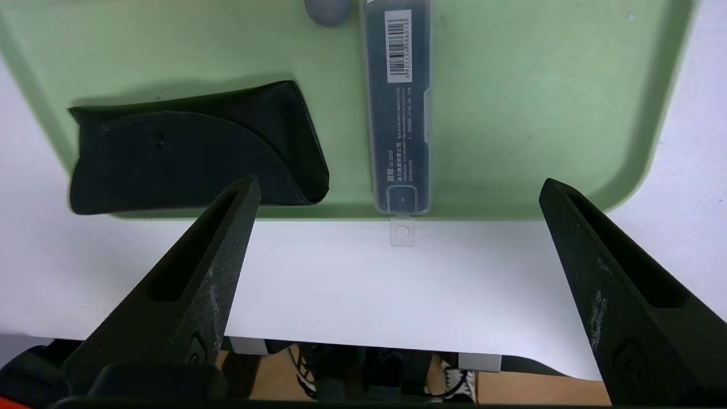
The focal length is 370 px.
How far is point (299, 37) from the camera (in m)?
0.211
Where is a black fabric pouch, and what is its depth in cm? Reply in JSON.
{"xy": [167, 149], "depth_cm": 21.8}
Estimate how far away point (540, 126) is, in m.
0.212
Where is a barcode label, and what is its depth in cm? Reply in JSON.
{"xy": [397, 17], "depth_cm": 18.0}
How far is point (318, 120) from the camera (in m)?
0.230
